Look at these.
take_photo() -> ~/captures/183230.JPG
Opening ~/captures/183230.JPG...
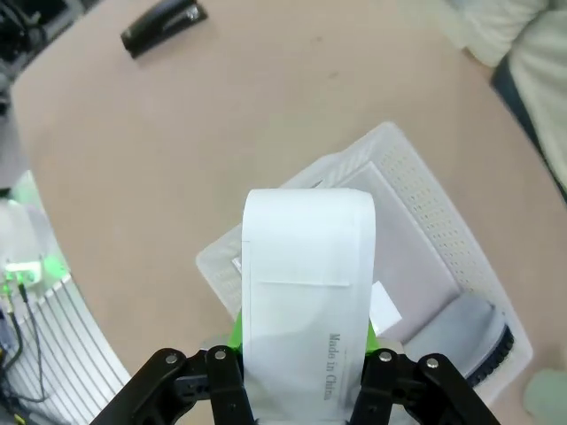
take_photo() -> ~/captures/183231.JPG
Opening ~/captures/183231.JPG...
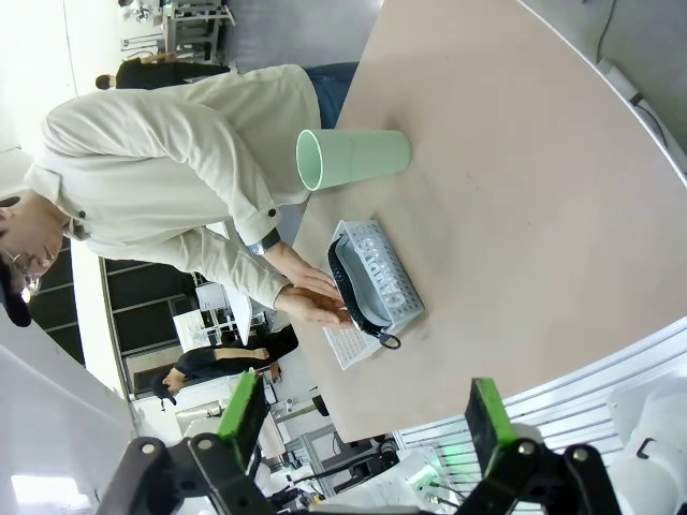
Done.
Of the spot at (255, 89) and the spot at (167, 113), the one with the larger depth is the spot at (255, 89).
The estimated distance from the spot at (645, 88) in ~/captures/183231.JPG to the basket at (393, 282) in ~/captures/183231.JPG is 963 mm.
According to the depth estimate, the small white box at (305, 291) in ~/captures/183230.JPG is 102 mm from the camera.
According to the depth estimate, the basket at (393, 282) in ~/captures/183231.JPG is 592 mm from the camera.
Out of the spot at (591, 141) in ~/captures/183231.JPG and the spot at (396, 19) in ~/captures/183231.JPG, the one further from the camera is the spot at (396, 19) in ~/captures/183231.JPG.
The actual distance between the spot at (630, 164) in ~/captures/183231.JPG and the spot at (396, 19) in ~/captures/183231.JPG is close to 395 mm.
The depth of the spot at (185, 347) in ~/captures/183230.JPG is 348 mm.
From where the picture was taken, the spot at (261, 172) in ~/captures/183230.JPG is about 354 mm away.
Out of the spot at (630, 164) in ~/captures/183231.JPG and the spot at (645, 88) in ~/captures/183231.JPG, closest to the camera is the spot at (630, 164) in ~/captures/183231.JPG.
